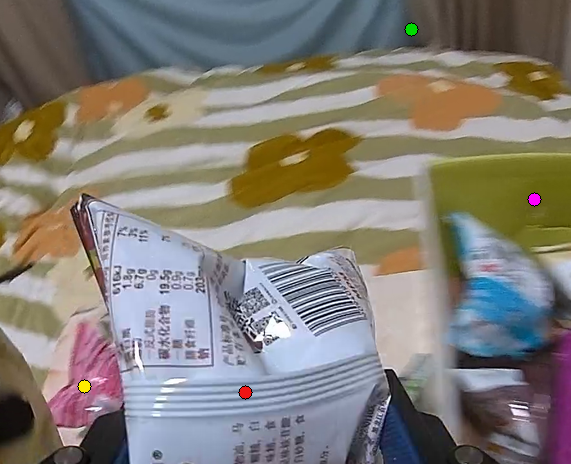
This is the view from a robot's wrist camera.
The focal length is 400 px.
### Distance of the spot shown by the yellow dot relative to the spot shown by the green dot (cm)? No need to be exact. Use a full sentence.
Measured in 3D, the distance from the spot shown by the green dot to the spot shown by the yellow dot is 145 cm.

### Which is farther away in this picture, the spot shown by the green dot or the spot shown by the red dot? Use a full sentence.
Of the spot shown by the green dot and the spot shown by the red dot, the one with the larger depth is the spot shown by the green dot.

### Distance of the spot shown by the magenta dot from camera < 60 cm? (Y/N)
Y

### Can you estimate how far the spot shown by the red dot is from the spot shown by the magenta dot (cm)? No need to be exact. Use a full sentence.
The distance from the spot shown by the magenta dot to the spot shown by the red dot is 35 cm.

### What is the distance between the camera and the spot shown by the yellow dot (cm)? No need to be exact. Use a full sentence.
The z-distance from the camera to the spot shown by the yellow dot is 29 cm.

